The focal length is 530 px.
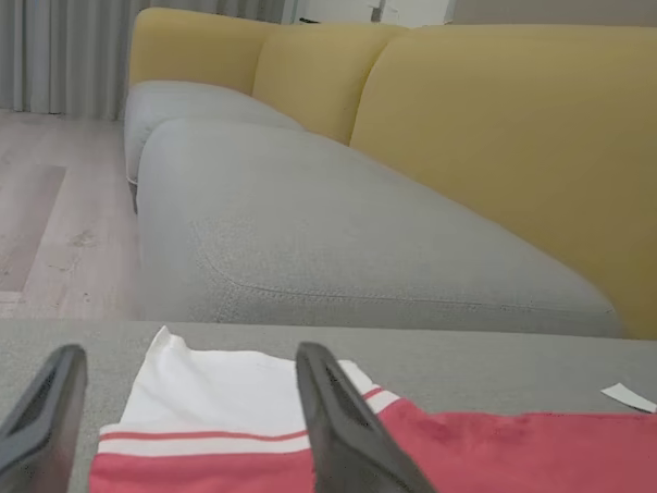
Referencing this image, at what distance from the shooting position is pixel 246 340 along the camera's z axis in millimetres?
372

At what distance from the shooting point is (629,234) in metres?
0.83

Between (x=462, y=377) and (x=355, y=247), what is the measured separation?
1.006 feet

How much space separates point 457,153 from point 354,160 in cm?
20.3

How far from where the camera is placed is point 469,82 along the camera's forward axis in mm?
1222

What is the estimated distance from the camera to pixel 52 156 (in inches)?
86.87

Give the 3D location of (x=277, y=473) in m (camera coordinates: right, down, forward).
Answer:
(-0.021, 0.100, 0.227)

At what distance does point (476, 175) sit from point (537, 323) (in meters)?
0.51

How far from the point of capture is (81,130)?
2866 mm

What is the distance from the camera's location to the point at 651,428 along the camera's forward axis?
1.149 feet

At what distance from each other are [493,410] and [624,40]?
80.8 cm

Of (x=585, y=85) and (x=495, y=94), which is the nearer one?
(x=585, y=85)

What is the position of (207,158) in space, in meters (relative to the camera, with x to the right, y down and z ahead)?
(-0.227, -0.168, 1.010)

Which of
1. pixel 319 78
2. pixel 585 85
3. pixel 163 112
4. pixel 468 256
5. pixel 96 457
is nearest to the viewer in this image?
pixel 96 457

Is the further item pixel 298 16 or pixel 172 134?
pixel 298 16

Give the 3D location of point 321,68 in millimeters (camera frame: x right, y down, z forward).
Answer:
(-35, -591, 1911)

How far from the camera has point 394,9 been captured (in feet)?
7.24

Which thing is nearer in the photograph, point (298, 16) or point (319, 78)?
point (319, 78)

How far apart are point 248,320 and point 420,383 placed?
242 millimetres

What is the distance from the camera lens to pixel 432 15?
6.442ft

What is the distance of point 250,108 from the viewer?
1.95 metres

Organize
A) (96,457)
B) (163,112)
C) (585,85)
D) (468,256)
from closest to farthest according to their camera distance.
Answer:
1. (96,457)
2. (468,256)
3. (585,85)
4. (163,112)

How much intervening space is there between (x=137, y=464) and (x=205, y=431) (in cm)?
3.9
